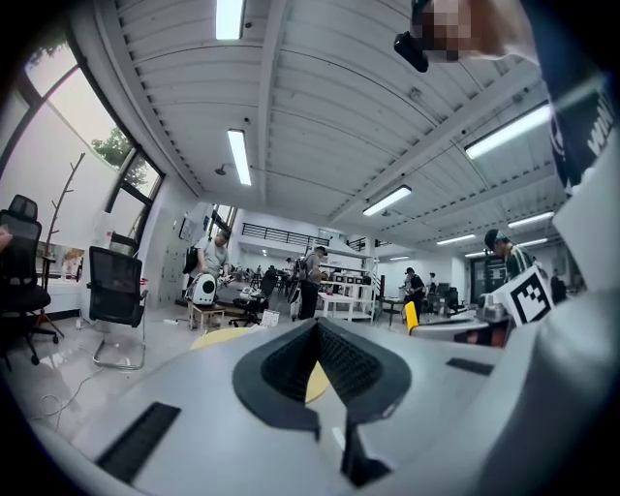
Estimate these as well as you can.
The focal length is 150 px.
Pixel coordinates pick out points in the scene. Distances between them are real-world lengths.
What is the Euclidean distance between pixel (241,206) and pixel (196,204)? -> 1.33 metres.
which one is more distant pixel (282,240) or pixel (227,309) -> Pixel (282,240).
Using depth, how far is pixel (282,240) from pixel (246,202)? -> 1.87 metres.
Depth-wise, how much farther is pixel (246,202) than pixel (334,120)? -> 2.25 metres.
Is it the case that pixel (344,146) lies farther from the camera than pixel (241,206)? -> No.
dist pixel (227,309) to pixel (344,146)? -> 3.67 metres.
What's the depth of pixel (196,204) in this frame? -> 3.34 metres.
